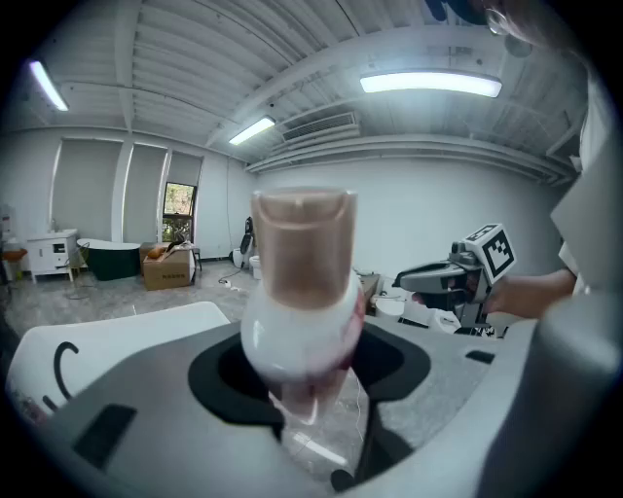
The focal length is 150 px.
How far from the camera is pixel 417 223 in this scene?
6.338 feet

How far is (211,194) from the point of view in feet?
10.843

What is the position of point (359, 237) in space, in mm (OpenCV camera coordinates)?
(861, -159, 2460)

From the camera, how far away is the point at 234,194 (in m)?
3.740

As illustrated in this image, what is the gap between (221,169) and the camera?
3322mm

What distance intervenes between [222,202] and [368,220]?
3.640 meters

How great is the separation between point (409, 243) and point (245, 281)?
3030 millimetres

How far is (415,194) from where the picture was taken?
1917 millimetres

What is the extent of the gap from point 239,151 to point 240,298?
3.553 metres

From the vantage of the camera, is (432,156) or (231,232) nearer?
(432,156)

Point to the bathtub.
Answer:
(118,336)

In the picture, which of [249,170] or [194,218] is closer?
[194,218]

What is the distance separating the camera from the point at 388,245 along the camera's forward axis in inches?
86.28

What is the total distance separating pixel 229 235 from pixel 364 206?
140.53 inches

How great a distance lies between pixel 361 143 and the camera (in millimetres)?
1875

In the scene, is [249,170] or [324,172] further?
[249,170]

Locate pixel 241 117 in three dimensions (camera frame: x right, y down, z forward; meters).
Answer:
(-1.108, -2.127, 1.807)

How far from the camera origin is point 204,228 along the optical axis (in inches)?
132.07

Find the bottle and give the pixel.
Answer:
(303, 293)
